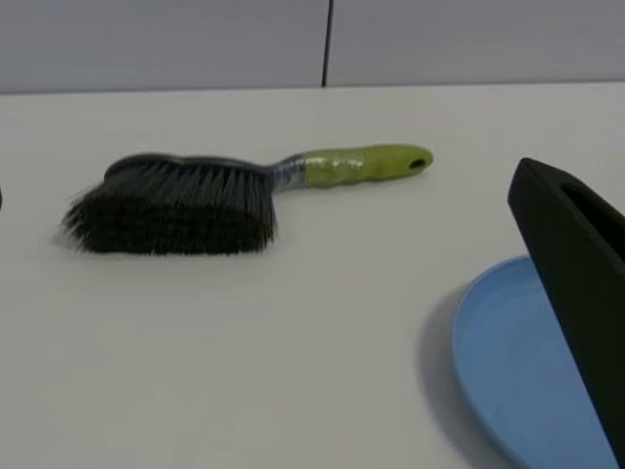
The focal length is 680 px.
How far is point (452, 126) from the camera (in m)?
0.643
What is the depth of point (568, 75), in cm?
70.9
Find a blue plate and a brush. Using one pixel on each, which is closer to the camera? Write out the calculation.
Blue plate: at (518, 372), depth ≈ 40.7 cm
Brush: at (176, 204), depth ≈ 48.0 cm
Compare the depths: 40.7 < 48.0
Closer: blue plate
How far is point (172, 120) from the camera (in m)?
0.666
